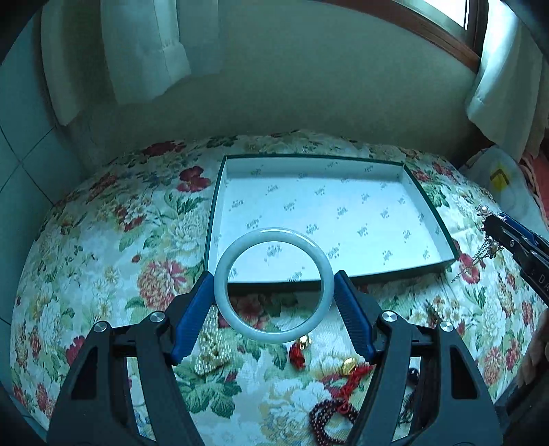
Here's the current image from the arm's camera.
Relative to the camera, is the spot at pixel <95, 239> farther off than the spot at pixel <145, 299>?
yes
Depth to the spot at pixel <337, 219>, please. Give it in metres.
0.288
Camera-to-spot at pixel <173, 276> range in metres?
0.223
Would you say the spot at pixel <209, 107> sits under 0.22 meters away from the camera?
no
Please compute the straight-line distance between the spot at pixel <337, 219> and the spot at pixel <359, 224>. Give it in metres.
0.033
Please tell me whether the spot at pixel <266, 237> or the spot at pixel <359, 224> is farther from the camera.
spot at pixel <359, 224>
